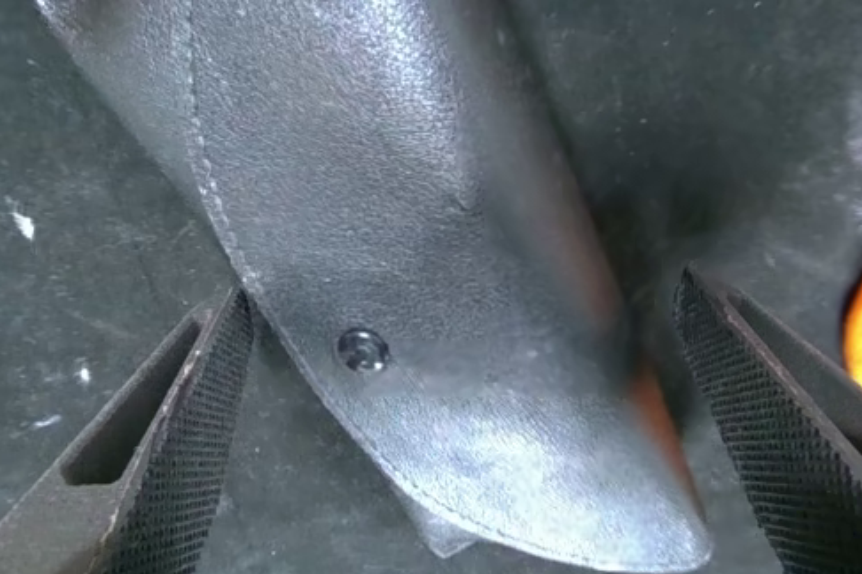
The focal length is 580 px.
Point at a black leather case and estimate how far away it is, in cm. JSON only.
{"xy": [446, 266], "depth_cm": 9.3}
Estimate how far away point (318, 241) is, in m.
0.09
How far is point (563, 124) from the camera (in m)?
0.12
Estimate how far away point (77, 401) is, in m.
0.14
